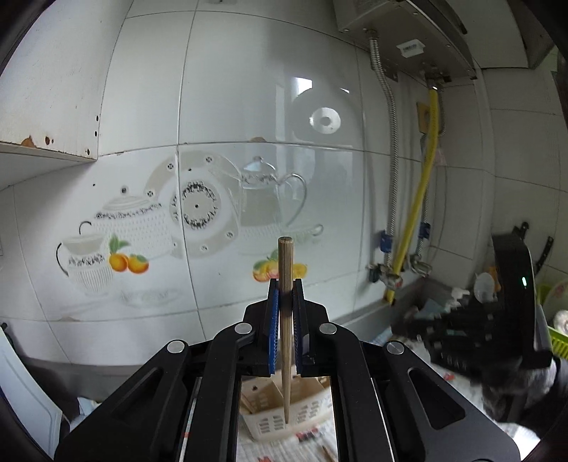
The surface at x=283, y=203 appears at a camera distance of 34.0 cm.
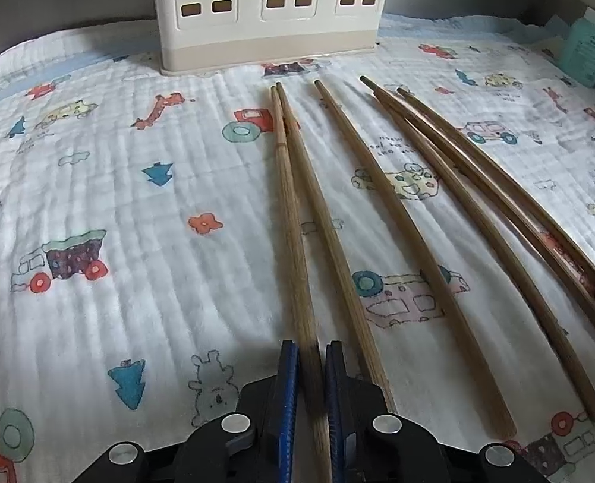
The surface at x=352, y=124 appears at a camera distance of 21.5 cm.
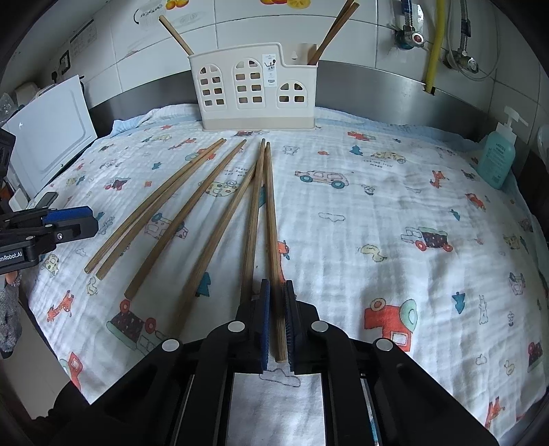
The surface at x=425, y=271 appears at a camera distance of 12.6 cm.
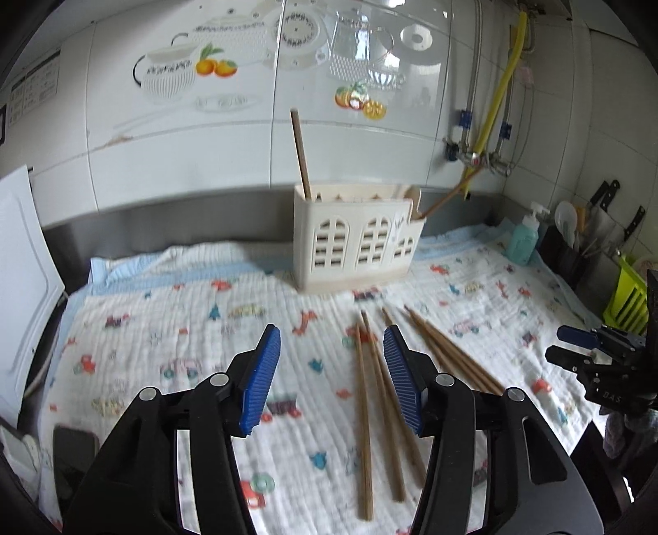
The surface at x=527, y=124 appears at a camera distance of 46.6 cm.
